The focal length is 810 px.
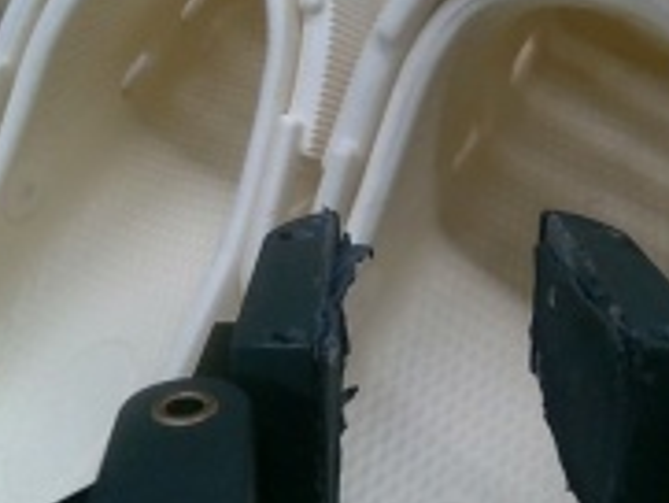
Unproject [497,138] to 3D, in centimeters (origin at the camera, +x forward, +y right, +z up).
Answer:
(22.2, 4.6, 3.2)

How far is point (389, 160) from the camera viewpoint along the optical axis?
145 millimetres

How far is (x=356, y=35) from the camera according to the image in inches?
6.28

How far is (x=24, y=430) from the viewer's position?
0.653 feet

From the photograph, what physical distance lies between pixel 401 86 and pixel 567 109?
4.08 inches

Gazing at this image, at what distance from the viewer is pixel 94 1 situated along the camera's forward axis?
0.187 metres

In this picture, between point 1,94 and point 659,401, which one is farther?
point 1,94

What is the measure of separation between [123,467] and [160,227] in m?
0.166

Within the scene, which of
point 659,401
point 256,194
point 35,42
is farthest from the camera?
point 35,42

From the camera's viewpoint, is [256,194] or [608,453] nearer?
[608,453]

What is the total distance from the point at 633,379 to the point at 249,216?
0.321 feet

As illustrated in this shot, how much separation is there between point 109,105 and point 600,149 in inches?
5.43

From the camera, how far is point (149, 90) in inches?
9.19

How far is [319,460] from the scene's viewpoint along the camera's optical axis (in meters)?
0.077

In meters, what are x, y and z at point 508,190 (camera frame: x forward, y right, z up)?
(0.219, 0.048, 0.017)

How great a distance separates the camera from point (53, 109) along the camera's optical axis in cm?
20.1

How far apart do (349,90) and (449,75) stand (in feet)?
0.066

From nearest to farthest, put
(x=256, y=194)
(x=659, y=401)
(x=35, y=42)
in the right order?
(x=659, y=401)
(x=256, y=194)
(x=35, y=42)

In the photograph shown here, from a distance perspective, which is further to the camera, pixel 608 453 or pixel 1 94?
pixel 1 94

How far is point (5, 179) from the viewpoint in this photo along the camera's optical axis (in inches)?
7.69

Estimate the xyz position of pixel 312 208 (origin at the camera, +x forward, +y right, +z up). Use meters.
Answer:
(0.161, -0.004, 0.009)

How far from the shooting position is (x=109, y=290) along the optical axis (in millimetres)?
216

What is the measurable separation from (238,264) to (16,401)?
0.080 m
